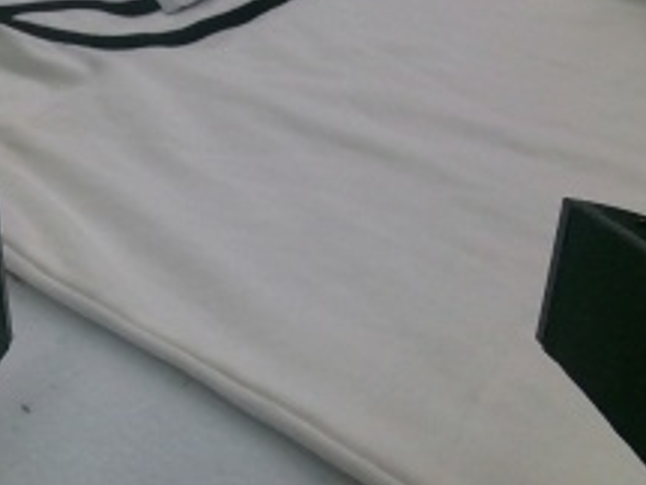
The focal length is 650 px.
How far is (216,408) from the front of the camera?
14.4 cm

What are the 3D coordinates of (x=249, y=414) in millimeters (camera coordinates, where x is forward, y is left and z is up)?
(144, 17, -38)

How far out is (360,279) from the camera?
0.593 feet

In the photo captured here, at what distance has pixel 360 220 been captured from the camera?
0.200 meters

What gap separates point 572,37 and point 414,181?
0.492ft

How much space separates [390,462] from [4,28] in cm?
23.2

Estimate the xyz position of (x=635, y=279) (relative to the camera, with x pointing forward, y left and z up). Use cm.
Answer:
(9.0, -3.9, -0.5)

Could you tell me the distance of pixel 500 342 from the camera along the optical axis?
0.172 metres

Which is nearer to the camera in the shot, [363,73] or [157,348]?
[157,348]

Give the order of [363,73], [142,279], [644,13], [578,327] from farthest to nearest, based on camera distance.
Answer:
[644,13], [363,73], [142,279], [578,327]

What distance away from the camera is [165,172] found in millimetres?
204

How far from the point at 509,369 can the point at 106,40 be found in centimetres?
20.4

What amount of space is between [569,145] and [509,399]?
0.122 m

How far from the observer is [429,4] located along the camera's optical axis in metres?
0.332

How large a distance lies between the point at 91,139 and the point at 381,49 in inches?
5.44

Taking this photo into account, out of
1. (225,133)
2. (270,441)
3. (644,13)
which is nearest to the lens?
(270,441)

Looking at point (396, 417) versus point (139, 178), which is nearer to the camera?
point (396, 417)

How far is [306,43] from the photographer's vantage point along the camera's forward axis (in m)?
0.285

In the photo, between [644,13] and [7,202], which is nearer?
[7,202]

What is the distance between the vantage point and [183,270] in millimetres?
173

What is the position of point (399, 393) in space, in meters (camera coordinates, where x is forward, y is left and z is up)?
(0.155, -0.017, -0.035)

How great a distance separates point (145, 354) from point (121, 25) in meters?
0.183

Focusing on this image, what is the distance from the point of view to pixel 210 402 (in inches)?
5.68
